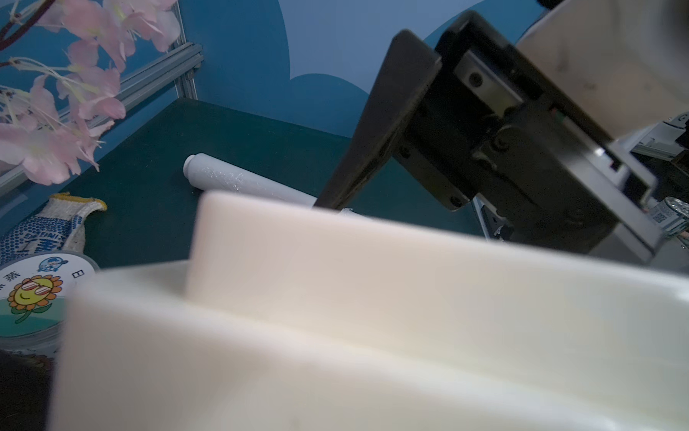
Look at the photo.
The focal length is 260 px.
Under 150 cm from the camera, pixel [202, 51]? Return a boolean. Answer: true
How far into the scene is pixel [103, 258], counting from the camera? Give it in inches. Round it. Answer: 12 in
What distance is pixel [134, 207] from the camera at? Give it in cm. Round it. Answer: 37 cm
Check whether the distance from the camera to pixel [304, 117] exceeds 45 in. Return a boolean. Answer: false
